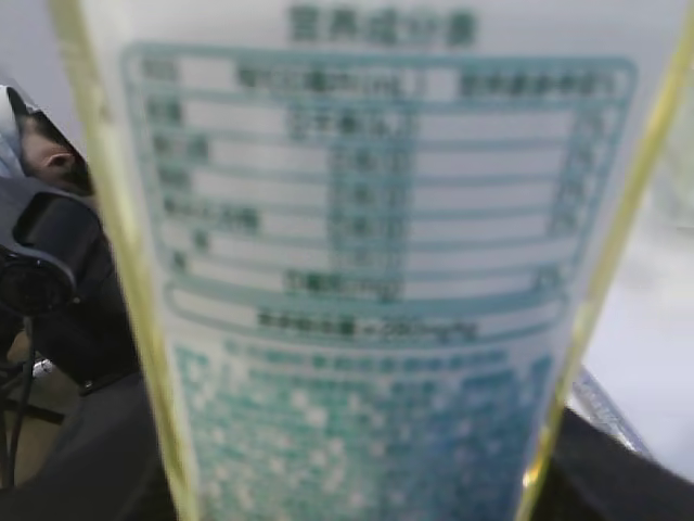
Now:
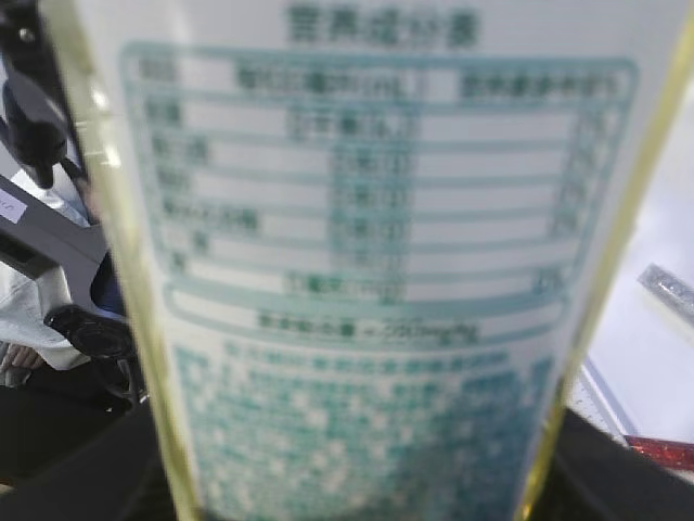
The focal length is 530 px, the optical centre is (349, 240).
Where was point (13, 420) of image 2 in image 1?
out of view
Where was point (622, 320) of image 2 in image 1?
hidden
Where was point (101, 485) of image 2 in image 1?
on the gripper
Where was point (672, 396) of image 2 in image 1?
hidden
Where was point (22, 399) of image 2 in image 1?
out of view
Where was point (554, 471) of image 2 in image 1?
on the gripper
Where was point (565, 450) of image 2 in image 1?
on the gripper
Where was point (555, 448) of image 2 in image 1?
on the gripper
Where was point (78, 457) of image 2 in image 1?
on the gripper
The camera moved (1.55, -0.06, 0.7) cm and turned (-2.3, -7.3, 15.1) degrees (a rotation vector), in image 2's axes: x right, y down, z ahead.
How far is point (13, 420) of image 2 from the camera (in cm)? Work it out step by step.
In image 1: out of view, so can't triangulate
Estimated depth ~ 99.1 cm
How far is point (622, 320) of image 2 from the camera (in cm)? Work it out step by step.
In image 1: hidden, so can't triangulate
Estimated depth ~ 33.4 cm
